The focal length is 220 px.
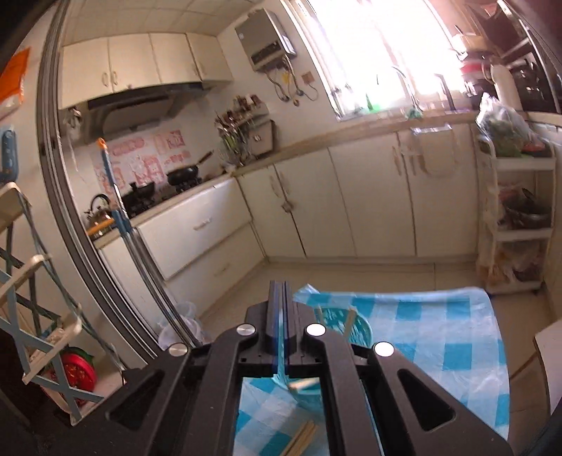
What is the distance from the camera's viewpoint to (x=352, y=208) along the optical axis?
111.3cm

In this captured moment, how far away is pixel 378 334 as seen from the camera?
35.5cm

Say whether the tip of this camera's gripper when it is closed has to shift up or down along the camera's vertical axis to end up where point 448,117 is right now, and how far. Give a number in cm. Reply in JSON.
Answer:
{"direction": "up", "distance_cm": 53.1}

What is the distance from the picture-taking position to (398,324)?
35.1 centimetres

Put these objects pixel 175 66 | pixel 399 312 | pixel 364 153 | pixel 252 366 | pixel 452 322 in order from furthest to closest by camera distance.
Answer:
1. pixel 175 66
2. pixel 364 153
3. pixel 399 312
4. pixel 452 322
5. pixel 252 366

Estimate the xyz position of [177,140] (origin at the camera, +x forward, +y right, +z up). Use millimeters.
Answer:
(1649, -927, 846)

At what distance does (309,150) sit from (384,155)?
0.401 metres

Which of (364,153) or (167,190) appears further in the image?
(167,190)

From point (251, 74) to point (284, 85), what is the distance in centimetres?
36.2

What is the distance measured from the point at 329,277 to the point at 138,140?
1799 mm

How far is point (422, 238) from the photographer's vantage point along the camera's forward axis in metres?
0.945

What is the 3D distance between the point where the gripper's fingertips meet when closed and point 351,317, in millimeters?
156

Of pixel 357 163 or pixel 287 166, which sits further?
pixel 287 166

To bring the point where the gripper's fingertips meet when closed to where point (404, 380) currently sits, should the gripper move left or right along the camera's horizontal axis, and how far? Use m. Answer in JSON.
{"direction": "right", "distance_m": 0.041}

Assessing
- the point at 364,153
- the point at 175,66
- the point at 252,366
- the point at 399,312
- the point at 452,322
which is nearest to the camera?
the point at 252,366

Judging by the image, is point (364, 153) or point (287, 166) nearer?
point (364, 153)

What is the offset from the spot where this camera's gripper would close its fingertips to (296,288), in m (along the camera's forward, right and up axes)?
(1.179, 0.095, -0.296)

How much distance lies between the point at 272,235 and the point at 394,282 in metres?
0.891

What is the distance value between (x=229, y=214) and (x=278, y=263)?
1.809ft

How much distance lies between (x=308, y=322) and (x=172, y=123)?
208.6cm

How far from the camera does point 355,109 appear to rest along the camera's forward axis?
1.323m

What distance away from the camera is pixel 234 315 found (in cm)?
125.7

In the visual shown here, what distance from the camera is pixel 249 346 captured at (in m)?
0.073

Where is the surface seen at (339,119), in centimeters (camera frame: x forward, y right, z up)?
(138.6, 43.2, 84.8)

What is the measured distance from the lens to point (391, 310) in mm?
390

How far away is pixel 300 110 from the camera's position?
1.494 m

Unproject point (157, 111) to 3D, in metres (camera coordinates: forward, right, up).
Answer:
(1.291, -0.971, 0.974)
